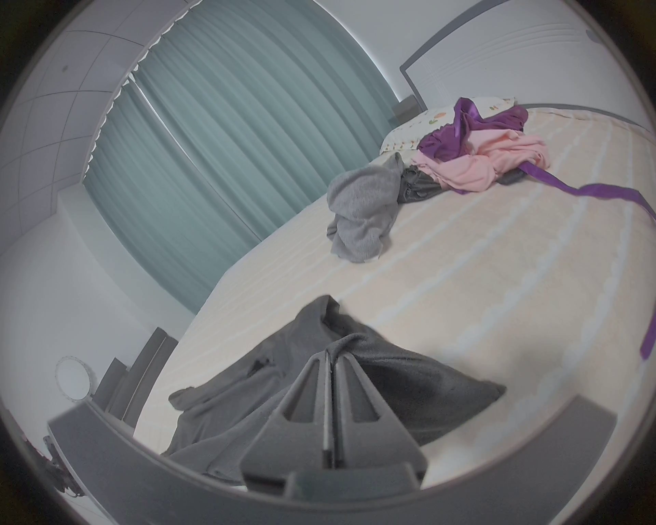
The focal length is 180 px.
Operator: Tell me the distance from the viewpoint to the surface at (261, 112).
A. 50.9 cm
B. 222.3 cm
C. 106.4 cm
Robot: C
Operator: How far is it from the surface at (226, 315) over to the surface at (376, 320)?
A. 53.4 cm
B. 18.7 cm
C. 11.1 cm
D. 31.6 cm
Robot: A
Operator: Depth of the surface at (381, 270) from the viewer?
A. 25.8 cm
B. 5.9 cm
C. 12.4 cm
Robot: A
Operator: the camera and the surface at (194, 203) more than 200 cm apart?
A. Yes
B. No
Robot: B
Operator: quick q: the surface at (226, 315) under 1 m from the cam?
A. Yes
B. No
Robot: A
